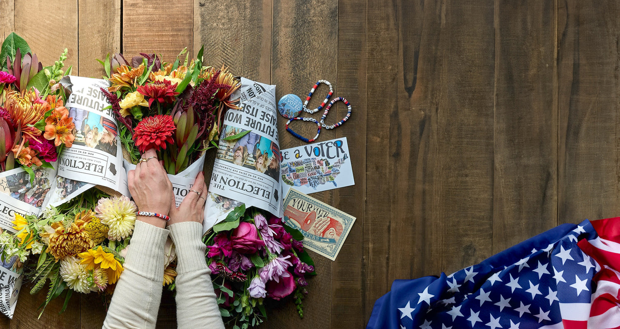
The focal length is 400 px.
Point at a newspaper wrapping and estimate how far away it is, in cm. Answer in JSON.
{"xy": [247, 157], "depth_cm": 78.0}
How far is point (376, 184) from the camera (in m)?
0.858
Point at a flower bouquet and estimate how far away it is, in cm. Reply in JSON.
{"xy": [79, 244], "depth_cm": 70.0}
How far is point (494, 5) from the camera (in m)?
0.861
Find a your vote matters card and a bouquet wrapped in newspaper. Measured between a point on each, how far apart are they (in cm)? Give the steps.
Your vote matters card: at (317, 223), depth: about 84.5 cm
Bouquet wrapped in newspaper: at (251, 215), depth: about 78.1 cm
Gap across the image: about 13.3 cm
Depth gap = 84.5 - 78.1 = 6.4 cm
Distance = sqrt(gap across the image^2 + depth gap^2) = sqrt(13.3^2 + 6.4^2) = 14.8 cm
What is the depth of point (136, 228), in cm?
71.2
